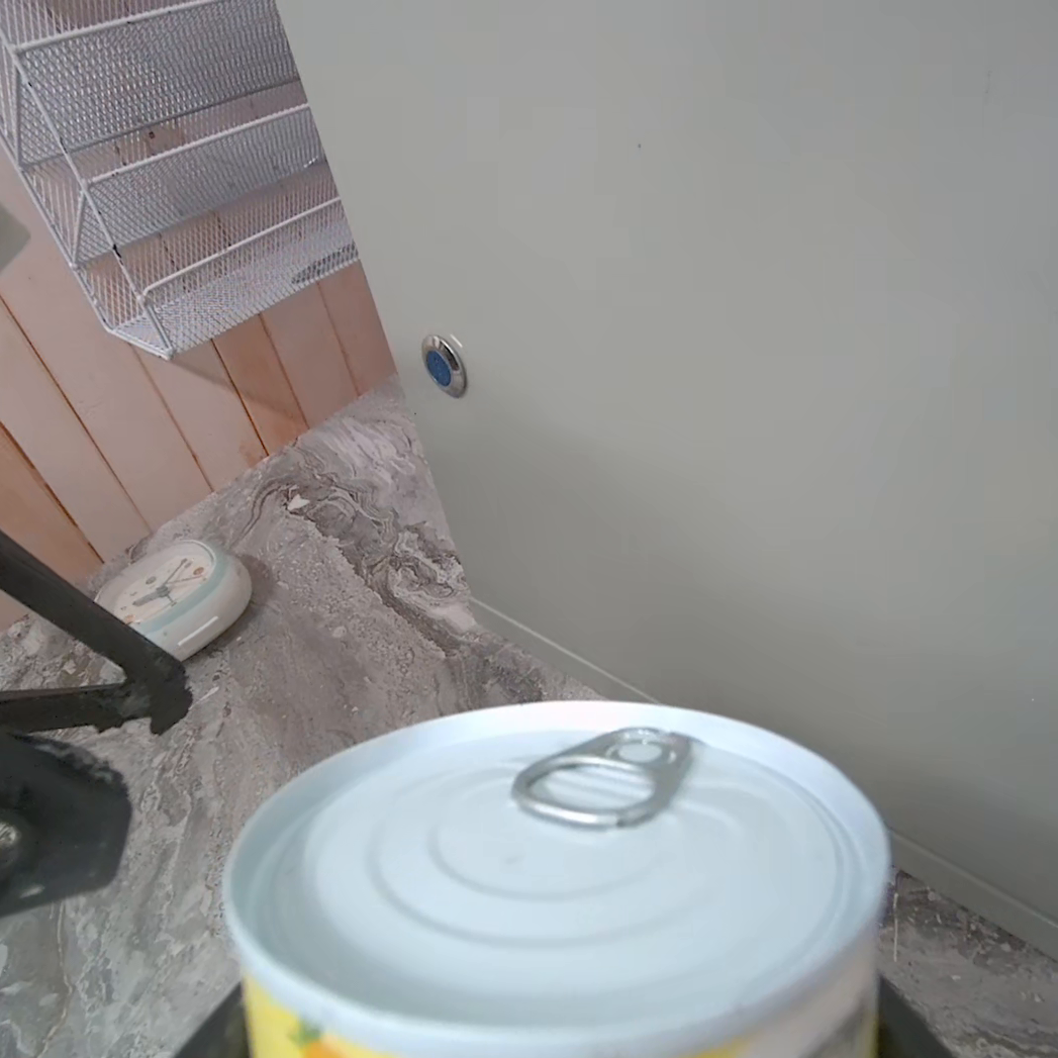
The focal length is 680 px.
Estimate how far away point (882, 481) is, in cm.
18.9
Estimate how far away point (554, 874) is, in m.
0.077
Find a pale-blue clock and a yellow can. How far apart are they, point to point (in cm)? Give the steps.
Pale-blue clock: at (173, 599), depth ≈ 46.4 cm
Yellow can: at (562, 946), depth ≈ 6.7 cm
Difference across the image ≈ 25.8 cm
Depth difference = 46.4 − 6.7 = 39.7 cm
Straight-line distance = √(difference across the image² + depth difference²) = √(25.8² + 39.7²) = 47.3 cm
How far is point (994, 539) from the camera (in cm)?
17.6
